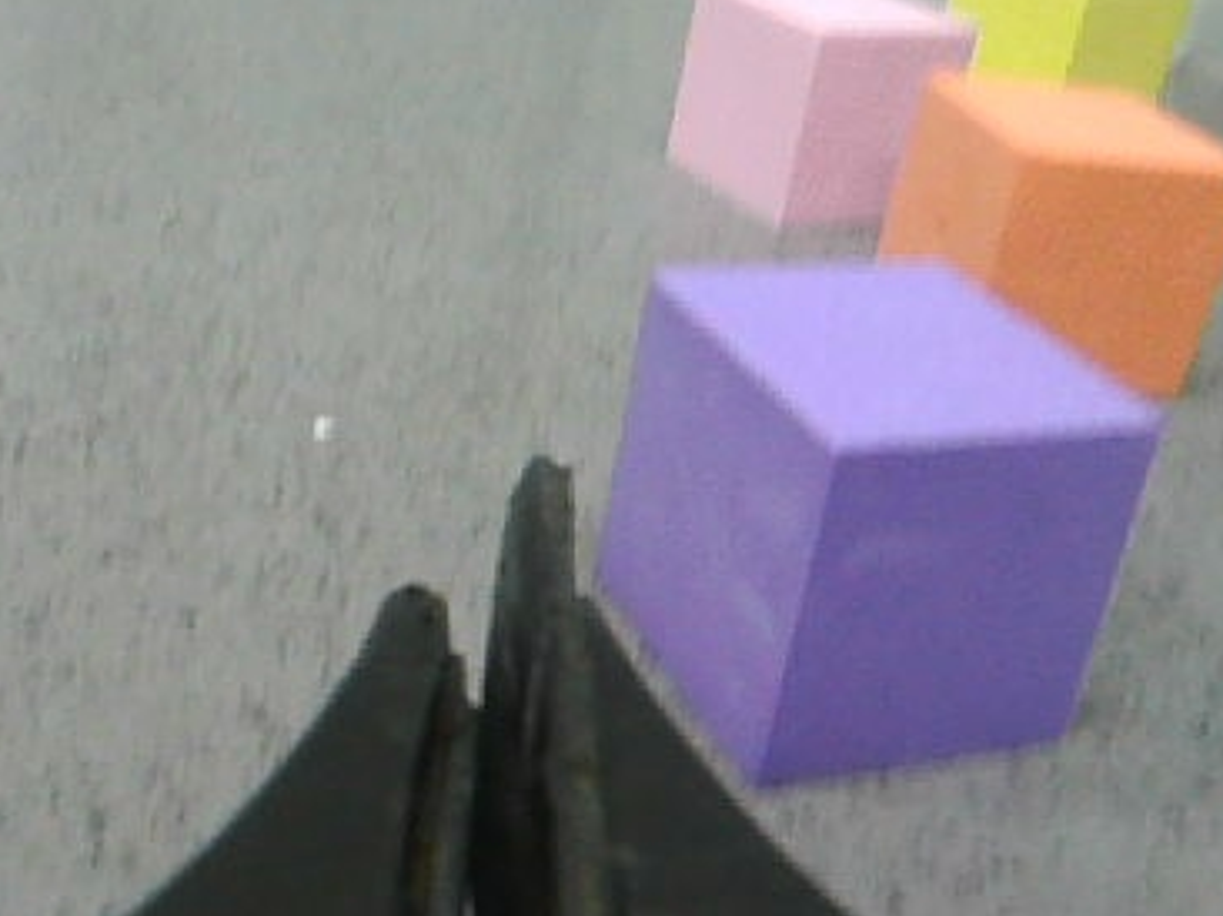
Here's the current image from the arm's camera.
- With a gradient filter shading the upper part of the frame, which of the pink cube seen at <806, 61> or the purple cube seen at <873, 499> receives heavier shading?
= the pink cube
- A puck slides from the purple cube seen at <873, 499> horizontally toward the left border of the image. Will it go over the image's central vertical line?
= yes
- Which side of centre, left or right, is the only one the purple cube seen at <873, 499> is present in?
= right
- A scan reads the image's pixels row by row starting from the top. Which does it reach first, the pink cube seen at <806, 61> or the purple cube seen at <873, 499>?
= the pink cube
